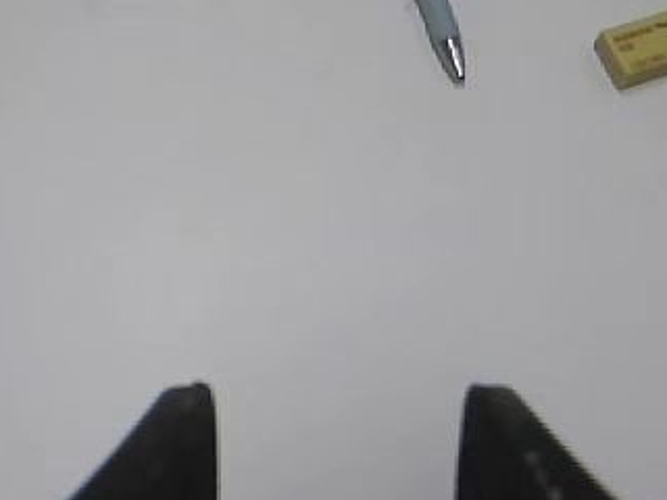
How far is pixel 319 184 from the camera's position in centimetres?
36.6

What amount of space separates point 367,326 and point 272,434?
1.89 inches

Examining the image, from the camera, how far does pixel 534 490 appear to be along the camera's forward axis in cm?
9.3

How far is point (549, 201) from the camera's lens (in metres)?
0.37

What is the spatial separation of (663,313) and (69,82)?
0.745ft

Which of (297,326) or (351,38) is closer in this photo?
(297,326)

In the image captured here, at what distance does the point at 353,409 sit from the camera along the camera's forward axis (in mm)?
335

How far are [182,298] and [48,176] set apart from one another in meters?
0.07

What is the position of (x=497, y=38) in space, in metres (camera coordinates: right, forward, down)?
(0.063, 0.393, -0.082)

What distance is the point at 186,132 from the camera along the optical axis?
37.0 cm

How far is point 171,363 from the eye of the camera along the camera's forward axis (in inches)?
13.30

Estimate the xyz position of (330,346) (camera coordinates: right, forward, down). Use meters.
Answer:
(-0.001, 0.343, 0.032)

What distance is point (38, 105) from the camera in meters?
0.37

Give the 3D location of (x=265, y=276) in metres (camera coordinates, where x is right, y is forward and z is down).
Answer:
(-0.023, 0.351, 0.009)

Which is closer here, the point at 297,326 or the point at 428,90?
the point at 297,326

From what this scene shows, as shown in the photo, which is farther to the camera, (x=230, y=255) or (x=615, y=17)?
(x=615, y=17)

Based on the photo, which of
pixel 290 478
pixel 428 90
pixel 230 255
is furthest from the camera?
pixel 428 90

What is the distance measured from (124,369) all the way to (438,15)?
17.5 centimetres

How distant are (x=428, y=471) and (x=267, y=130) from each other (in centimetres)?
13.3

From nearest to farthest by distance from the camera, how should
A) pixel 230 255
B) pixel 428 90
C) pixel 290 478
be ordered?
pixel 290 478 < pixel 230 255 < pixel 428 90

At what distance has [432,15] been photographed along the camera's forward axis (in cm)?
38.7

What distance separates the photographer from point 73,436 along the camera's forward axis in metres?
0.33

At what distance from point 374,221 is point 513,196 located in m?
0.05
